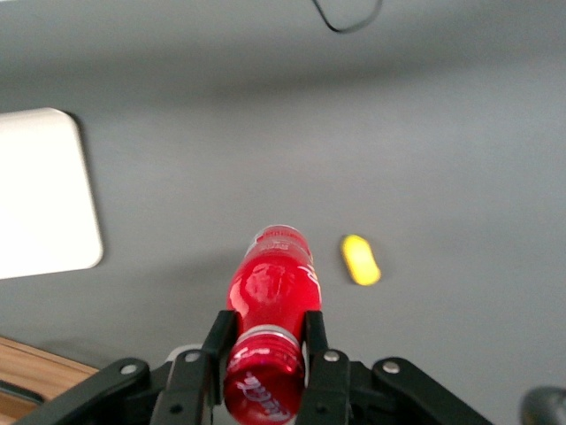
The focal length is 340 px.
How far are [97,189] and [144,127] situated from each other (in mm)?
131

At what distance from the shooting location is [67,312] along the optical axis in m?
0.599

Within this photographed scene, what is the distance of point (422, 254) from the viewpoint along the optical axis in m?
0.584

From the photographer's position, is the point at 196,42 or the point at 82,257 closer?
the point at 196,42

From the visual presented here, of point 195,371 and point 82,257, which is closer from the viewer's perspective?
point 195,371

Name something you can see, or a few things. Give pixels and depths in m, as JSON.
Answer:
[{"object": "bottle", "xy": [274, 288], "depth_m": 0.148}]

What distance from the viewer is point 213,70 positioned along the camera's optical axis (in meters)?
0.545

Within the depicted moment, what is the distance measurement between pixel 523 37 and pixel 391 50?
211mm

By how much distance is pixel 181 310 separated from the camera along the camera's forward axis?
59.8 centimetres

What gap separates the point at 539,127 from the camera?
1.823 ft

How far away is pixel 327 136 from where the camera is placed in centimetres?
55.8

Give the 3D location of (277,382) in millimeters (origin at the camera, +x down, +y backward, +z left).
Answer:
(52, -103, 3)

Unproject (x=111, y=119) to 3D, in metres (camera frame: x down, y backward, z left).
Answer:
(-0.152, -0.555, 0.287)

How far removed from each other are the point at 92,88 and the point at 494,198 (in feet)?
2.264

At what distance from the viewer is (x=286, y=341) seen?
4.44 inches

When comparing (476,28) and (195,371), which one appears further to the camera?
(476,28)

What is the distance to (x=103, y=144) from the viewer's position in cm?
56.0

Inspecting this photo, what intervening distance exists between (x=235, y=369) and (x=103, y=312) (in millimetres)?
597
